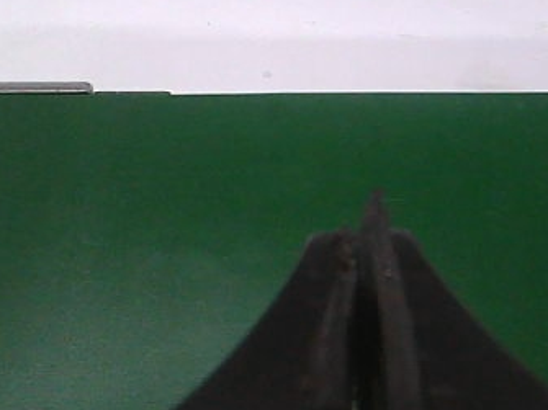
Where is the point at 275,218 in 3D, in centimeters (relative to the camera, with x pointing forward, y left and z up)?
(33.4, -0.1, -0.5)

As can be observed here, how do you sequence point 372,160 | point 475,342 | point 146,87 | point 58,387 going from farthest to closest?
point 146,87 > point 372,160 > point 58,387 > point 475,342

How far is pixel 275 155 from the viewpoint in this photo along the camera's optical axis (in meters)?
0.344

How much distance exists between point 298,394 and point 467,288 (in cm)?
26.1

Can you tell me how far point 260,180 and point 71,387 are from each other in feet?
0.344

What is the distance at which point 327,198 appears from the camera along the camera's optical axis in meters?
0.337

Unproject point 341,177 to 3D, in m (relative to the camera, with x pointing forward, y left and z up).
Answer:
(0.340, -0.028, 0.012)

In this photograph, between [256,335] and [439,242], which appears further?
[439,242]

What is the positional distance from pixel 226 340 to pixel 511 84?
223 mm

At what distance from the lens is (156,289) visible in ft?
1.065

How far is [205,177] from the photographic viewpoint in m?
0.341

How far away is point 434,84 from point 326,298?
0.359 m

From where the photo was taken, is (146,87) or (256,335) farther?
(146,87)

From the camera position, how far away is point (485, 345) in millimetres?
81

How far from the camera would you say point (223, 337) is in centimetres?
31.7

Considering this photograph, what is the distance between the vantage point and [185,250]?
1.083 ft

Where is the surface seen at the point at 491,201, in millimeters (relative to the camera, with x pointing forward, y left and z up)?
(335, -92, 1)

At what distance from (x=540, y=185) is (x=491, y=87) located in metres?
0.111

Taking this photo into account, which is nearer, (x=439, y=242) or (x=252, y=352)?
(x=252, y=352)

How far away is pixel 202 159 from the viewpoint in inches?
13.55

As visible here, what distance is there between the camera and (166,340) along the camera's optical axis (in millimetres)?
317

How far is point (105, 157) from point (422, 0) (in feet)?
0.705

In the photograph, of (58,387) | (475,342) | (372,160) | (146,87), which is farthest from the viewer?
(146,87)
